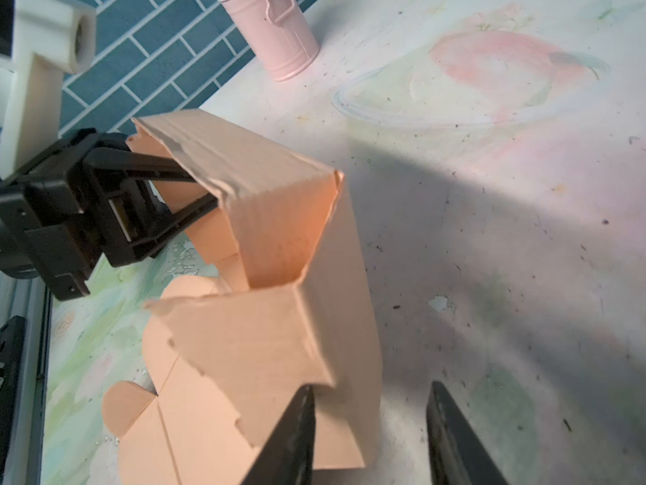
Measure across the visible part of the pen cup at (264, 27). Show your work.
Real size ~ 8.8 cm
Edge pixels: (246, 41), (298, 5)
Size in pixels = sqrt((298 - 246)**2 + (41 - 5)**2) = 63 px
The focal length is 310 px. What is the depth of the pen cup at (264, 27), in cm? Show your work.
Distance = focal length * real size / size in pixels = 310 * 8.8 / 63 = 43.3 cm
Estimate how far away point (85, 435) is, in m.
0.261
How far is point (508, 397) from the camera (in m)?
0.159
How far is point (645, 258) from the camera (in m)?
0.169
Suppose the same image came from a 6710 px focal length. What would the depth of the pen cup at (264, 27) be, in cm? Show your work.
Distance = focal length * real size / size in pixels = 6710 * 8.8 / 63 = 937.3 cm
